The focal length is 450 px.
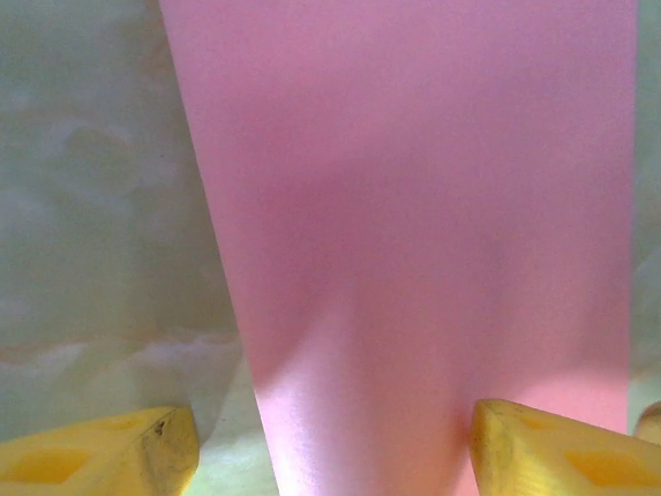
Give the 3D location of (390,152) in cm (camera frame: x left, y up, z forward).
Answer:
(-1.1, 1.8, 8.4)

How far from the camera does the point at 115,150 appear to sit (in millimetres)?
76

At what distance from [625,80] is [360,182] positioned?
61 millimetres

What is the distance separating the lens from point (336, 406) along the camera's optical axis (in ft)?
0.31

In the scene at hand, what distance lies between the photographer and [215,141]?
77mm

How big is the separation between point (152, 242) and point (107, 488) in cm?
4.0

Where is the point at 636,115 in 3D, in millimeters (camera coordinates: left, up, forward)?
(-65, 28, 97)

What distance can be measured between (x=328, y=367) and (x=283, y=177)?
0.129 feet

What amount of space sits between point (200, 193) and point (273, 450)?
0.185 ft

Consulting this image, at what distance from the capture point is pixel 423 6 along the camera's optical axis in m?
0.08

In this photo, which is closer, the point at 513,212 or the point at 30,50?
the point at 30,50

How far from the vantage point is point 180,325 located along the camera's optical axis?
0.282 ft

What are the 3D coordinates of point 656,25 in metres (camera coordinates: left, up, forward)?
(-0.066, 0.045, 0.093)

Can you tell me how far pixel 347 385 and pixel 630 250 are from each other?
0.07 meters

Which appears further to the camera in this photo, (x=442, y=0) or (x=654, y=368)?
(x=654, y=368)

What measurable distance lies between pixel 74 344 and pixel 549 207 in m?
0.10

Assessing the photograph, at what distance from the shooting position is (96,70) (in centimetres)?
7.2

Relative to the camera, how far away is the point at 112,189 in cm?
7.7

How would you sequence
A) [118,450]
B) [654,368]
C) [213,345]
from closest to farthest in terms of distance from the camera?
[118,450] < [213,345] < [654,368]

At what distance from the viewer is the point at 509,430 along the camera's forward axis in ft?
0.25

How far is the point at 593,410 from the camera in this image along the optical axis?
114mm

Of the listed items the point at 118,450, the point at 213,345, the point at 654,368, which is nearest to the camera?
the point at 118,450
